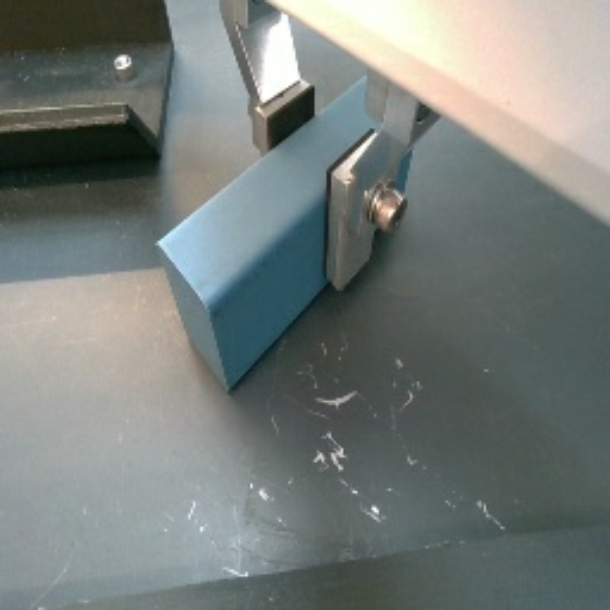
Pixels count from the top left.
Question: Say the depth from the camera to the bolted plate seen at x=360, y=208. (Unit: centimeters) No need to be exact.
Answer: 13

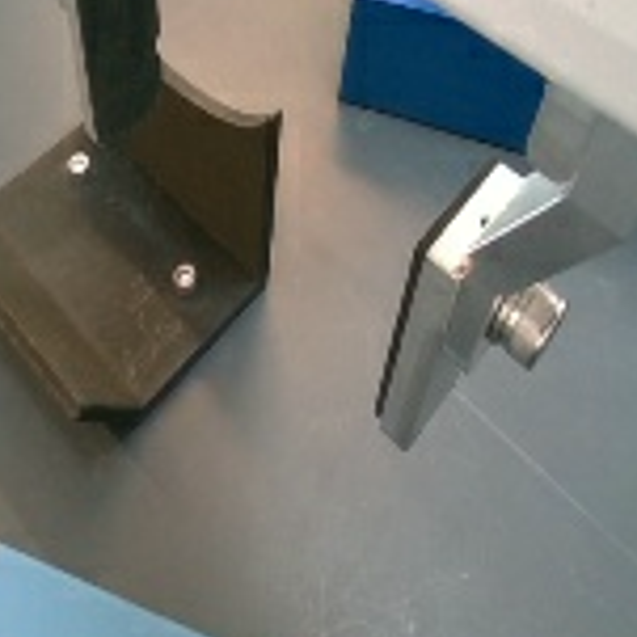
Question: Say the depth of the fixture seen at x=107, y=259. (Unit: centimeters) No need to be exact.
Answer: 29

